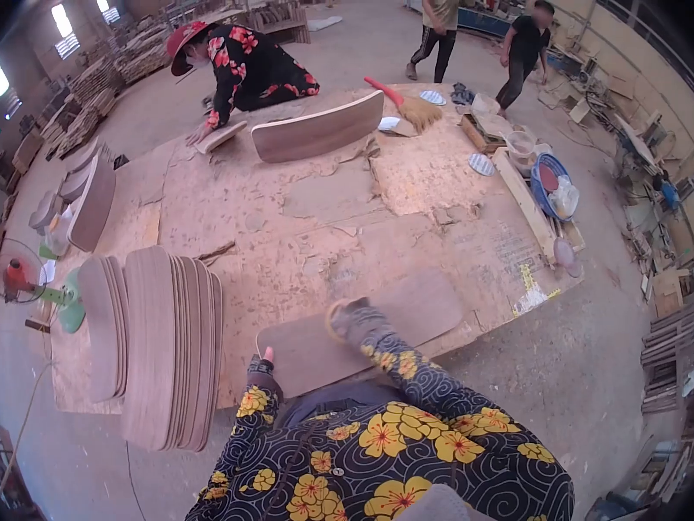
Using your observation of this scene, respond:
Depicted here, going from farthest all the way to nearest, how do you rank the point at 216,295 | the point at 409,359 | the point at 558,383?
the point at 558,383 → the point at 216,295 → the point at 409,359

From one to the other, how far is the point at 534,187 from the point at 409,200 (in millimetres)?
475

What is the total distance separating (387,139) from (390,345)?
805 millimetres

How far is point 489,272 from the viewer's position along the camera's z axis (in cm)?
77.5

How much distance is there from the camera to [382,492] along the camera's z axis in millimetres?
179

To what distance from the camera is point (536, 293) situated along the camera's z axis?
2.418 feet

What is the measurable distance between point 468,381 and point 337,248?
122.2cm

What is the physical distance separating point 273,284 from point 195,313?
242 millimetres

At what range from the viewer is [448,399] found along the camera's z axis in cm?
37.7

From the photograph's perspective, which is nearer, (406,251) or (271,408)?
(271,408)

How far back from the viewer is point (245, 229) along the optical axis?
812 mm

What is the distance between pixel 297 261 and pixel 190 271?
0.31 metres

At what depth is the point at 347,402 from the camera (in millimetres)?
414

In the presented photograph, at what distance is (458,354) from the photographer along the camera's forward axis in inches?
56.73

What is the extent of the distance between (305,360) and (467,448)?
0.46 meters

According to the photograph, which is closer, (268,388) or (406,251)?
(268,388)

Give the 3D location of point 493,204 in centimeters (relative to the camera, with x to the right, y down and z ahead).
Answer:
(55.0, -21.3, 87.6)

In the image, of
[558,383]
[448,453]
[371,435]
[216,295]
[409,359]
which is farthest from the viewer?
[558,383]

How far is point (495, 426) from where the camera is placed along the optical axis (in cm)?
23.9

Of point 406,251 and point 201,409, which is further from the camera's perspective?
point 406,251

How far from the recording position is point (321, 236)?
809mm

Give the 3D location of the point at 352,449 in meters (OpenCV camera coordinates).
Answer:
(0.008, 0.219, 0.255)

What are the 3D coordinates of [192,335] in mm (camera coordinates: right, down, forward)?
(-412, 198, 608)
